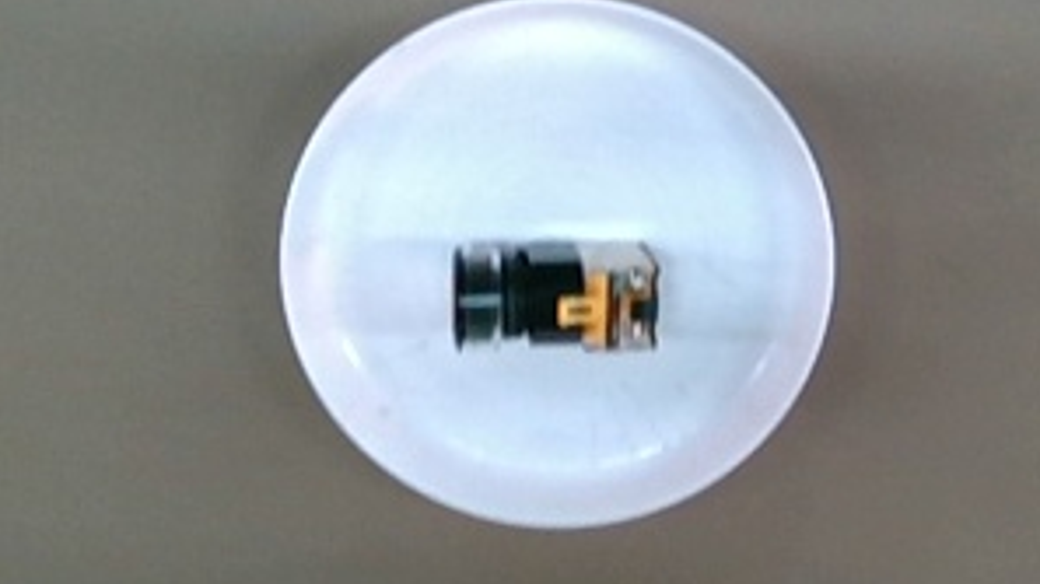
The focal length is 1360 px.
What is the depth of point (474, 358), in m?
0.478
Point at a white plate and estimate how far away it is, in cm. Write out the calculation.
Position in the image: (534, 113)
Edges: (281, 262), (831, 262)
Size in pixels = 831 - 281 = 550 px
Actual size ≈ 18.5 cm
Distance = focal length · actual size / size in pixels = 1360 · 18.5 / 550 = 45.7 cm
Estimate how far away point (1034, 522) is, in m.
0.503
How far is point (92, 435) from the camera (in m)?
0.479
